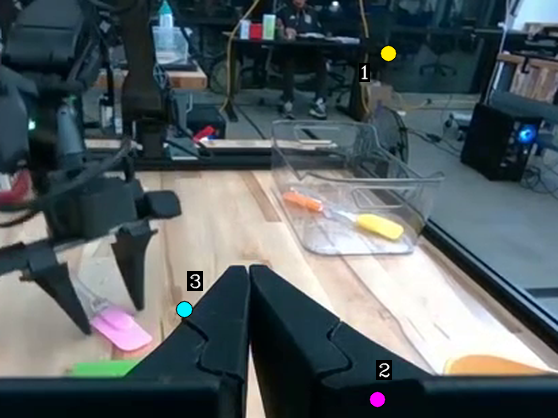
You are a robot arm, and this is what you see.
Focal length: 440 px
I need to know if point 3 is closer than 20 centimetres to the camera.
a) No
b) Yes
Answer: a) No
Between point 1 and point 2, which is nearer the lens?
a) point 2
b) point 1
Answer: a) point 2
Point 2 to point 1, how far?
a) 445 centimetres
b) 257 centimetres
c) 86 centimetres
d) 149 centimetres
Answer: a) 445 centimetres
